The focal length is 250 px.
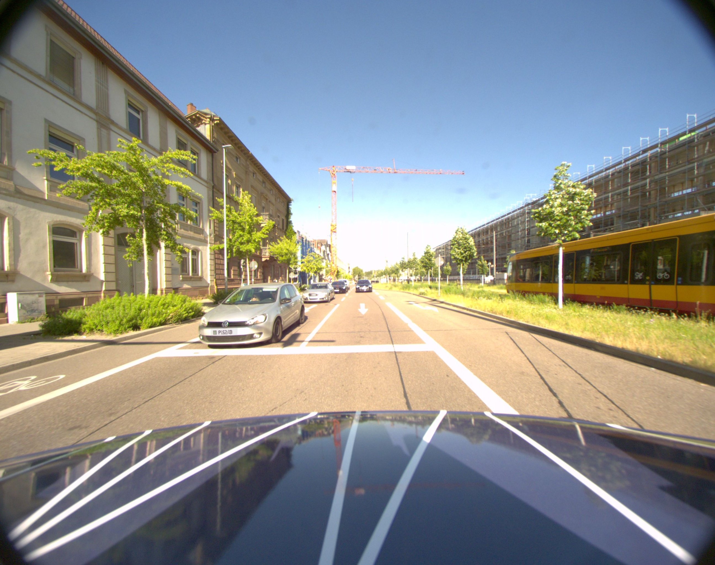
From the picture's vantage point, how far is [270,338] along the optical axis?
5.80 metres

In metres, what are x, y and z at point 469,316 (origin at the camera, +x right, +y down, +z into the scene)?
(4.28, 1.21, 9.71)

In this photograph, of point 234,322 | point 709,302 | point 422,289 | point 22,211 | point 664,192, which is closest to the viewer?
point 234,322

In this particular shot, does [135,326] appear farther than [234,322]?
Yes

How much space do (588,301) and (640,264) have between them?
2801 mm

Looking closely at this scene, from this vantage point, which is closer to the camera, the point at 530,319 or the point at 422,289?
the point at 530,319

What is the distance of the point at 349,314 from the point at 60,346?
8.88 meters

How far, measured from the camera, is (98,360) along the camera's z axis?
5534 millimetres

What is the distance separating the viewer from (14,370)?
15.5 ft

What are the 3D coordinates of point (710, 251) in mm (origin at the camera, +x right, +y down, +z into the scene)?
(10277, -978, 7347)

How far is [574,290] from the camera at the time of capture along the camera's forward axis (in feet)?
40.3

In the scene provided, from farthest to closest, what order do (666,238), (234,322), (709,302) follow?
(666,238) > (709,302) > (234,322)

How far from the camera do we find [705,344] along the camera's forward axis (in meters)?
4.51

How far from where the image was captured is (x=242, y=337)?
5312 millimetres

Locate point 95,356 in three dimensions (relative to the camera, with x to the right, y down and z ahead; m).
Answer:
(-6.19, 1.68, 5.91)

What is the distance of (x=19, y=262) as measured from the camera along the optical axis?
8.99 metres

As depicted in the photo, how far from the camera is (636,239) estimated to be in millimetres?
9369

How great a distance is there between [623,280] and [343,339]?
11.4m

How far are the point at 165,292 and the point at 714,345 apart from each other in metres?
21.3

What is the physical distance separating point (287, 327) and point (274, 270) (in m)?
29.5

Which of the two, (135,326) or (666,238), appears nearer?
(135,326)

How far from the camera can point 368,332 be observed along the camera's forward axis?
24.2 feet

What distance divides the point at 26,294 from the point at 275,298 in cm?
975
